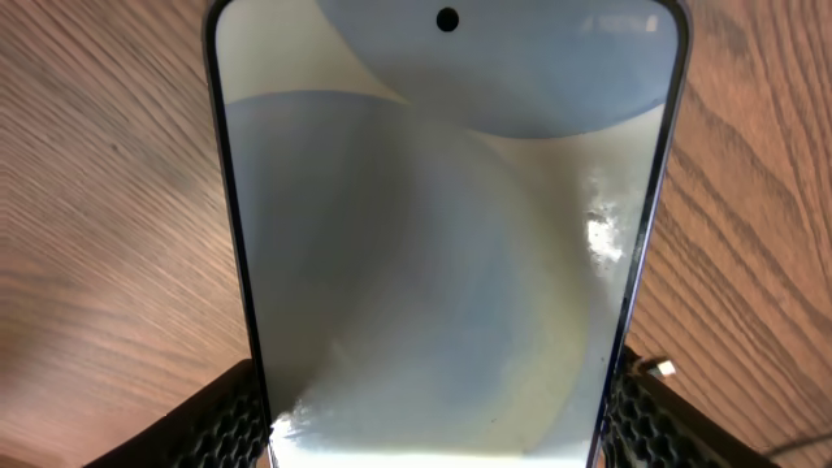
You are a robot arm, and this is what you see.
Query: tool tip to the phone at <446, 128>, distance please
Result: 5.8 cm
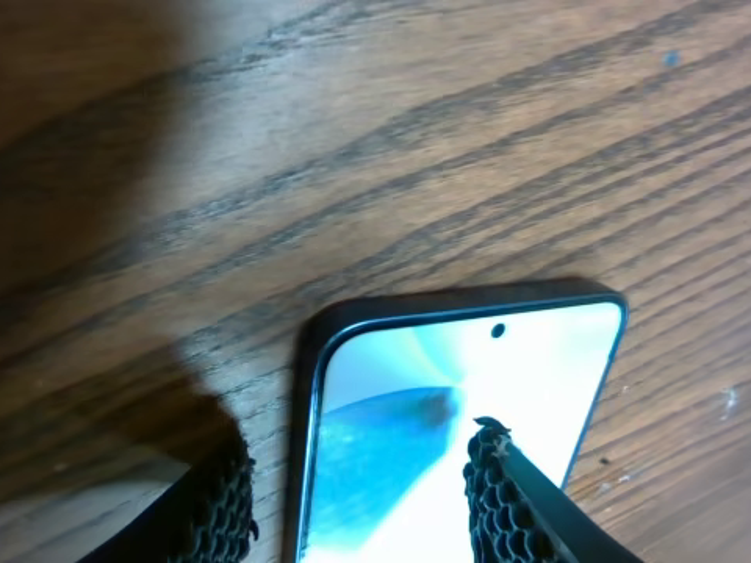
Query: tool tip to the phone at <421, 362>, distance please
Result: 2.4 cm
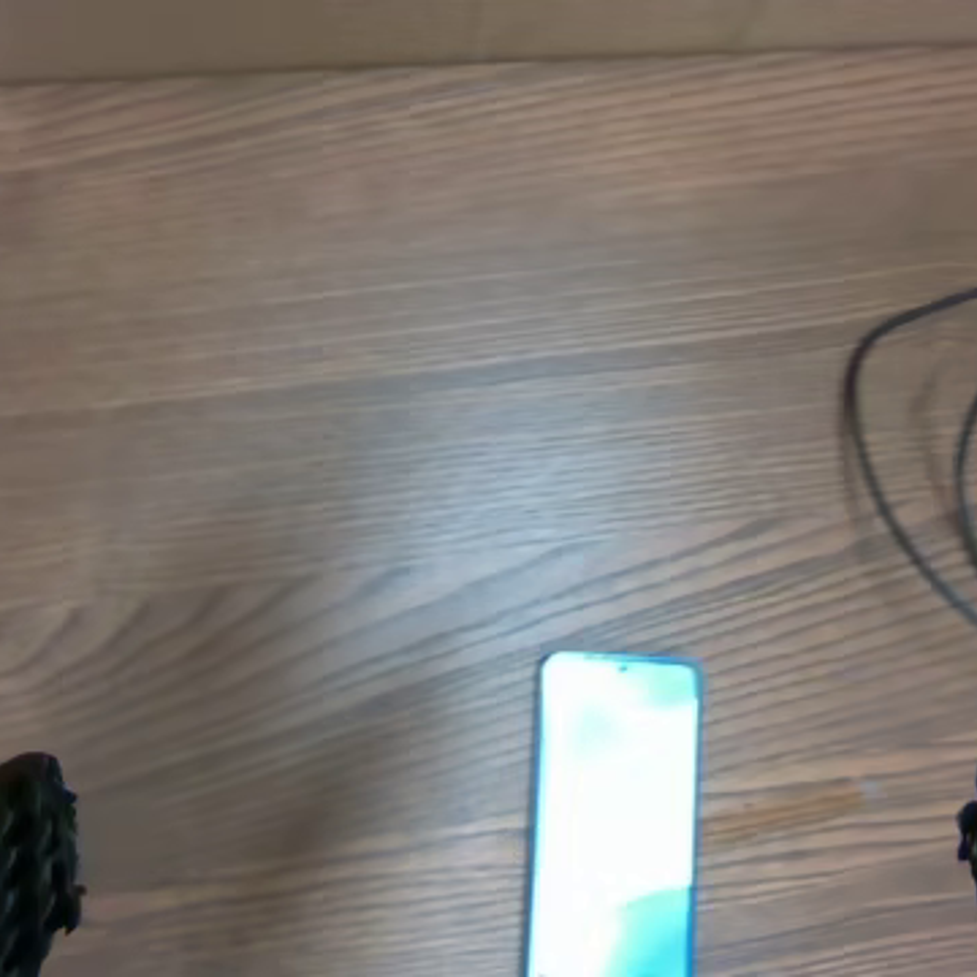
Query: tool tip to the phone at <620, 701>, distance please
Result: 32.6 cm
